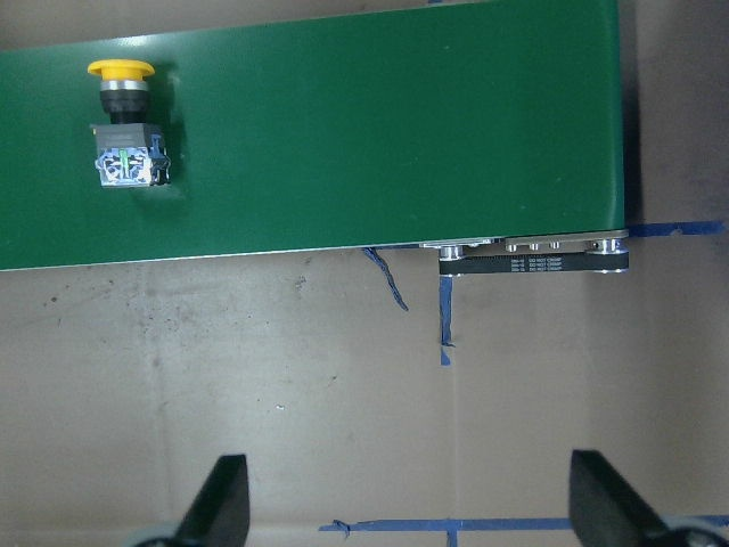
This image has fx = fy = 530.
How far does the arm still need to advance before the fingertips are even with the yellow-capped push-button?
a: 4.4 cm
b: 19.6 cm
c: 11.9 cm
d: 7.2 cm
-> b
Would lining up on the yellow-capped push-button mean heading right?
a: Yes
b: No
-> b
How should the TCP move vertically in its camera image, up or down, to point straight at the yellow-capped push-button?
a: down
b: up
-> b
